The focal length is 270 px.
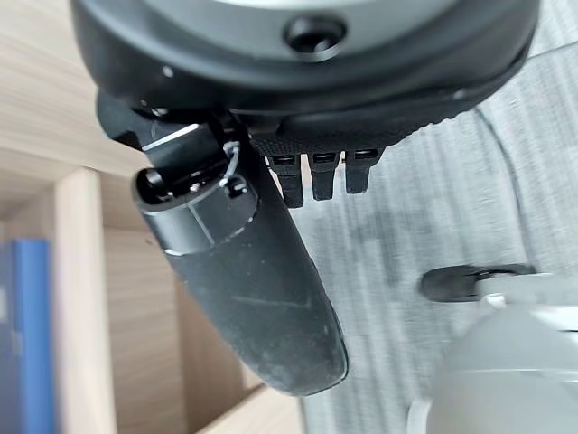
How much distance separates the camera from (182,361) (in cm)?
61.5

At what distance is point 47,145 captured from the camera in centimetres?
31.8

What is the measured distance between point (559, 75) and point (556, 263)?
34.6 centimetres

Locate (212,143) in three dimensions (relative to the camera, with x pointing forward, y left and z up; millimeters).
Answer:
(56, 15, 17)

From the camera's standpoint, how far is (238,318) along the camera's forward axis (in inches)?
2.80

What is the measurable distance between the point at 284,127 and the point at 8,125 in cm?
37.3

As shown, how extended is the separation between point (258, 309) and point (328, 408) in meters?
0.763

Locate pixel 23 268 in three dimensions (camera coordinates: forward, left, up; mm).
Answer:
(366, 359, -56)

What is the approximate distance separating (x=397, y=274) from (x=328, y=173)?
53.6cm

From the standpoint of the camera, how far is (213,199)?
56 millimetres

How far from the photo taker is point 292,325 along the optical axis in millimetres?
76

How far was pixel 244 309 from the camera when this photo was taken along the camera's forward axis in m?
0.070

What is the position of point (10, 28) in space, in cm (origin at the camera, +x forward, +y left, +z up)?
(19.3, 20.6, 14.8)

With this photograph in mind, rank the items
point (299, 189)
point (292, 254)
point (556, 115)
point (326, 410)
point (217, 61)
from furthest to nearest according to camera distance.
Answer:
point (326, 410) → point (556, 115) → point (299, 189) → point (292, 254) → point (217, 61)

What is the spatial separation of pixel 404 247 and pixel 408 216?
0.070m

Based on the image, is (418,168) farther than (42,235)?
Yes

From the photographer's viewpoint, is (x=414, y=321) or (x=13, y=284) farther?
(x=414, y=321)

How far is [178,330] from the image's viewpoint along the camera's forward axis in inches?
25.13

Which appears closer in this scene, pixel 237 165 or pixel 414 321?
pixel 237 165

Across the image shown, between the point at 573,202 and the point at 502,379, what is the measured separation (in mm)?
454

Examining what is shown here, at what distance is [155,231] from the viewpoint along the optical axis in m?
0.061

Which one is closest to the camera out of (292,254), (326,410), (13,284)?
(292,254)

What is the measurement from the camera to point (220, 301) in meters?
0.068
